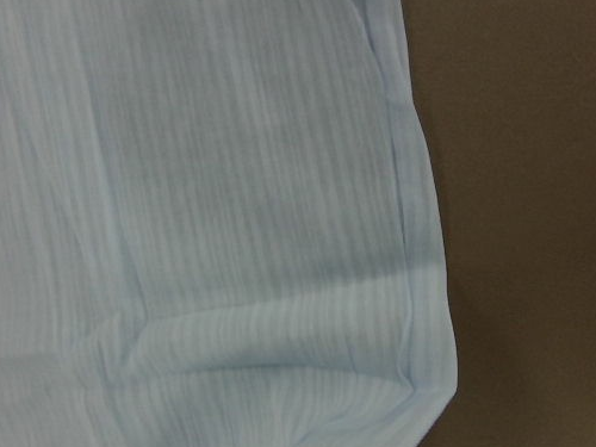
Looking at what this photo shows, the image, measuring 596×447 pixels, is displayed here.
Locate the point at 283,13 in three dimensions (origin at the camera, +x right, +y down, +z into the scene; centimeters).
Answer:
(-0.6, -8.1, 21.5)

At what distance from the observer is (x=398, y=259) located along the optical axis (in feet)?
0.685

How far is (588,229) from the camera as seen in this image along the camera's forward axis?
7.79 inches

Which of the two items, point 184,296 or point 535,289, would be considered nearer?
point 535,289

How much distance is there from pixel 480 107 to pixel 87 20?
0.527 ft

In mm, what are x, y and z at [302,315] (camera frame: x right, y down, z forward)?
(2, 36, 216)

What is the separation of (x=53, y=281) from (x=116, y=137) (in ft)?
0.222

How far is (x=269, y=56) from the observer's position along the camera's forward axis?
8.52 inches

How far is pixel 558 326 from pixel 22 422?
226 mm

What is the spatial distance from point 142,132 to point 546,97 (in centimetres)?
15.6

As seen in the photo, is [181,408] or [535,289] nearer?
[535,289]

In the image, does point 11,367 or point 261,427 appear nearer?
point 261,427

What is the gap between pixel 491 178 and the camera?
20.3 cm

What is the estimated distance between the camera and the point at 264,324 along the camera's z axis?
0.719 ft

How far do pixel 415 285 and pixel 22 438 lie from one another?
18.4 centimetres

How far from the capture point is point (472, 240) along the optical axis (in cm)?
20.5

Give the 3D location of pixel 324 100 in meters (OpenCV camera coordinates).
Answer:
(0.010, -0.047, 0.213)

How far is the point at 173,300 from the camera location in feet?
0.741

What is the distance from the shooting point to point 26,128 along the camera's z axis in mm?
235

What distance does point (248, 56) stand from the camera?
0.218 meters

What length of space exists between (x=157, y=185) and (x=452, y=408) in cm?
14.6
